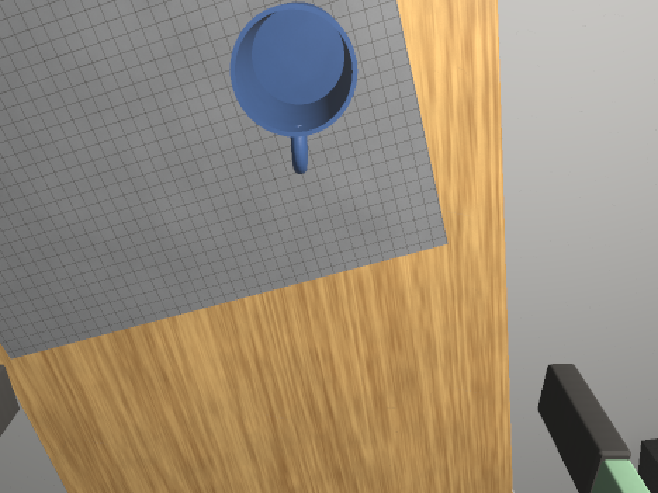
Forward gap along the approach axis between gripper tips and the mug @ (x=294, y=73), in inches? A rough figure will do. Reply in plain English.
Along the tool axis, the mug @ (x=294, y=73) sits beyond the tool tip by 14 in.
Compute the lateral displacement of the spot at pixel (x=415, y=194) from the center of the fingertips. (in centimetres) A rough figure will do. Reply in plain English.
Taken left-right from the claw, the spot at pixel (x=415, y=194) is located 9 cm right.
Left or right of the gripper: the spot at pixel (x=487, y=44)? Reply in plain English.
Relative to the gripper, the spot at pixel (x=487, y=44) is on the right.
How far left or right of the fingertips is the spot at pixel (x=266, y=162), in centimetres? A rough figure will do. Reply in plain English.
Compared with the fingertips, the spot at pixel (x=266, y=162) sits off to the side by 4 cm left.
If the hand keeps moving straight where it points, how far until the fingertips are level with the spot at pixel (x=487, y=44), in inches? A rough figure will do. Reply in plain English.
Measured along the approach axis, the fingertips are short of the spot at pixel (x=487, y=44) by 14 in.
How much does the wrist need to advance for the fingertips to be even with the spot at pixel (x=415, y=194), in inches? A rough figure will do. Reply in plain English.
Looking down the gripper's axis, the fingertips are behind the spot at pixel (x=415, y=194) by 14 in.
